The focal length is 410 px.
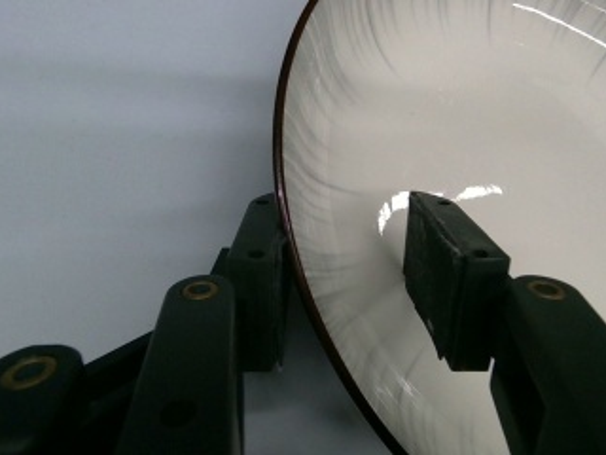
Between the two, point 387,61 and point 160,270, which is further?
point 387,61

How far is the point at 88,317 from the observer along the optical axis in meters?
0.094

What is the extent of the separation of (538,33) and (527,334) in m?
0.132

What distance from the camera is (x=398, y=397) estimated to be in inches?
4.03

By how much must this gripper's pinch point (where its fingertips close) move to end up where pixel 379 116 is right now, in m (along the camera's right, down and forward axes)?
(0.008, -0.035, 0.011)

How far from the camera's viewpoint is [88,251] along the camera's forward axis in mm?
99

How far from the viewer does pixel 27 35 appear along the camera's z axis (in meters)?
0.112

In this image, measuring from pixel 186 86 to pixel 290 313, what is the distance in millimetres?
71

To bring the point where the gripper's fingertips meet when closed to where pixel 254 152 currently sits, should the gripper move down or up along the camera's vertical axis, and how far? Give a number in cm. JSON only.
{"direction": "up", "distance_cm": 2.3}

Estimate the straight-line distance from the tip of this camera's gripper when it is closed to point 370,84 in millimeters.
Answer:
46

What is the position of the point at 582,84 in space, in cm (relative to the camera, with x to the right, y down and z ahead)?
(10.6, -5.4, 15.0)

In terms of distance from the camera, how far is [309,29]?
96mm

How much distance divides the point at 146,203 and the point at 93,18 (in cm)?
5.8

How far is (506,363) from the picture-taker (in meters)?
0.068

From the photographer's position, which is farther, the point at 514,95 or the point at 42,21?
the point at 514,95

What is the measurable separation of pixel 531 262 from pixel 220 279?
103mm

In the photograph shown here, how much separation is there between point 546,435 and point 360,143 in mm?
83

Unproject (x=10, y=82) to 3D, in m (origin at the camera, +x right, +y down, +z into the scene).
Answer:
(-0.074, -0.037, 0.107)

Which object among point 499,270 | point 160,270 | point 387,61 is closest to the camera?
point 499,270

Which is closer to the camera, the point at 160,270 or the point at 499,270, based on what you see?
the point at 499,270

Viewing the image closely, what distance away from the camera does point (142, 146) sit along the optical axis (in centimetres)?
11.0

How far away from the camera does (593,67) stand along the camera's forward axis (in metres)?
0.149

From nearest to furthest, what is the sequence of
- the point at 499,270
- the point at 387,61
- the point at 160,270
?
the point at 499,270, the point at 160,270, the point at 387,61

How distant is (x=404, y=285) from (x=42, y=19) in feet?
0.400

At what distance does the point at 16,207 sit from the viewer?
0.321 ft

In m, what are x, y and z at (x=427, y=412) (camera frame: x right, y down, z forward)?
(0.032, 0.047, 0.104)

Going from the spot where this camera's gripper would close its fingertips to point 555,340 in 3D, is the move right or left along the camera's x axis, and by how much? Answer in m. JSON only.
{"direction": "right", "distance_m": 0.021}
